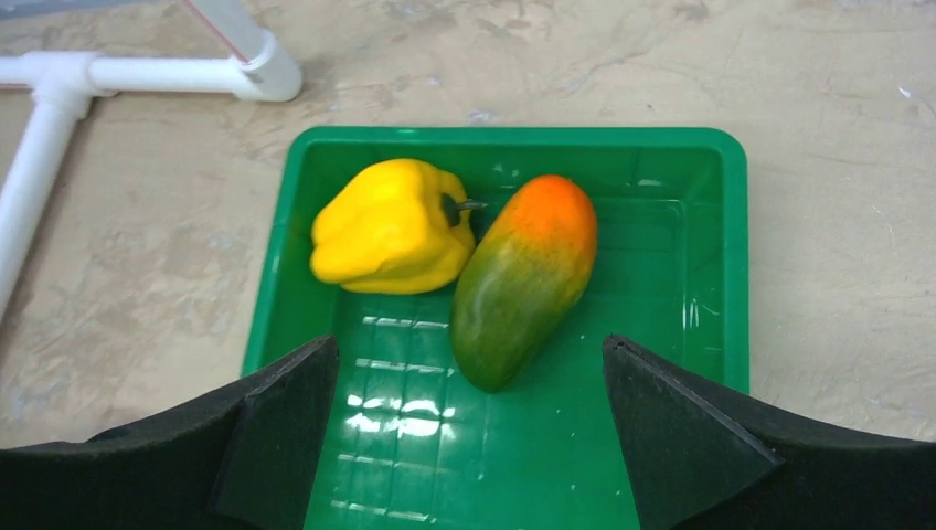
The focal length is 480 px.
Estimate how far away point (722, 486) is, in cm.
7.9
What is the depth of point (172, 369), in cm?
32.7
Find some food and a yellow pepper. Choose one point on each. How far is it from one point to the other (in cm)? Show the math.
Food: pixel (524, 276), depth ~ 23.7 cm
Yellow pepper: pixel (391, 231), depth ~ 24.3 cm
Gap across the image ~ 7.1 cm
Depth gap = 24.3 - 23.7 = 0.6 cm
Distance = sqrt(gap across the image**2 + depth gap**2) = sqrt(7.1**2 + 0.6**2) = 7.1 cm
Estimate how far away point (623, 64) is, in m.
0.323
